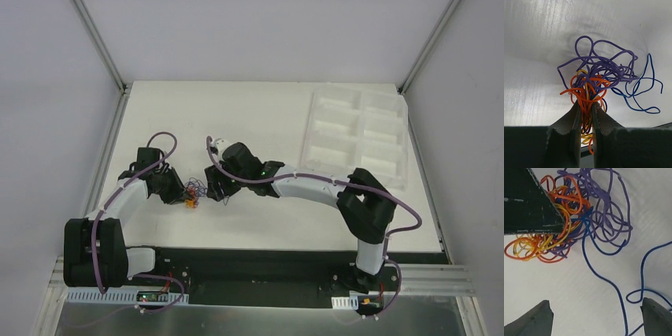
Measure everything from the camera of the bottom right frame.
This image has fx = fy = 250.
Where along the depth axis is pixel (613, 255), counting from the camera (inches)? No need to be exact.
9 in
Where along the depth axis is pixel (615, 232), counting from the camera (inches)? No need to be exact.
9 in
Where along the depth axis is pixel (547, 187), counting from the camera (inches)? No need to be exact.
9 in
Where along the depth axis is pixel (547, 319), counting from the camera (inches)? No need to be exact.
5 in
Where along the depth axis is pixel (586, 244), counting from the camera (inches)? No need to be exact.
10 in
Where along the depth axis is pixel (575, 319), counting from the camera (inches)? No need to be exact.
10 in
